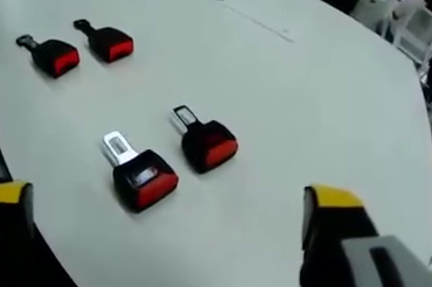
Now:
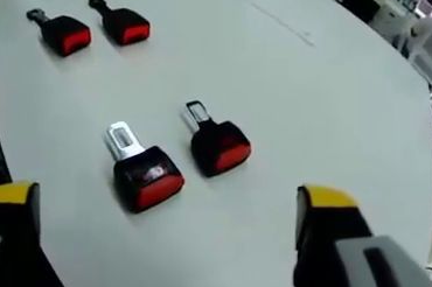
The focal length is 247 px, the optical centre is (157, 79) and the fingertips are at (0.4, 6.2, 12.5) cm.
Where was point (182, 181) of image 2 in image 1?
[176, 179]
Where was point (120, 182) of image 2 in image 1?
[120, 185]
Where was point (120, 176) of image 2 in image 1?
[120, 179]
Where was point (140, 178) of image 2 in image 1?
[138, 180]
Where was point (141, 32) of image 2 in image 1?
[126, 48]
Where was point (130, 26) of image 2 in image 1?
[114, 43]
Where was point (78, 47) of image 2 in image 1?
[68, 67]
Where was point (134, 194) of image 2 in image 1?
[134, 194]
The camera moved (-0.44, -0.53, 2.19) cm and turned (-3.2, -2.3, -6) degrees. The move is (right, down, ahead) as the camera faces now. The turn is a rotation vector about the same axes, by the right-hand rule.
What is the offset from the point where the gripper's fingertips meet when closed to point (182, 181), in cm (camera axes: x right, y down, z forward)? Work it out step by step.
Same point in image 1: (176, 179)
Lens distortion: small
Corrected for the turn = (176, 179) rotated by (3.2, 2.3, 6) degrees = (176, 165)
Disparity in y = 165 - 181 = -16 px
Pixels from centre = 165 - 79 = 86 px
Depth = (focal length * move down - pixels from centre * move ahead) / disparity = (247 * (-0.53) - 86 * 2.19) / (-16) = (-130.91 - 188.34) / (-16) = -319.25 / (-16) = 20.0 cm
Right of the camera ≈ 2.2 cm
Down from the camera ≈ 8.8 cm
Offset = (right, down, depth) - fingertips = (2.2, 8.8, 20.0) - (0.4, 6.2, 12.5) = (1.8, 2.6, 7.5) cm
Between the fingers? no
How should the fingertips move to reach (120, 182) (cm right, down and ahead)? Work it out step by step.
Same point in image 1: (120, 185)
Lens distortion: small
Corrected for the turn = (120, 185) rotated by (3.2, 2.3, 6) degrees = (121, 165)
Disparity in y = 165 - 182 = -17 px
Pixels from centre = 165 - 79 = 86 px
Depth = (focal length * move down - pixels from centre * move ahead) / disparity = (247 * (-0.53) - 86 * 2.19) / (-17) = (-130.91 - 188.34) / (-17) = -319.25 / (-17) = 18.8 cm
Right of the camera ≈ -3.0 cm
Down from the camera ≈ 8.4 cm
Offset = (right, down, depth) - fingertips = (-3.0, 8.4, 18.8) - (0.4, 6.2, 12.5) = (-3.4, 2.2, 6.3) cm
Between the fingers? no
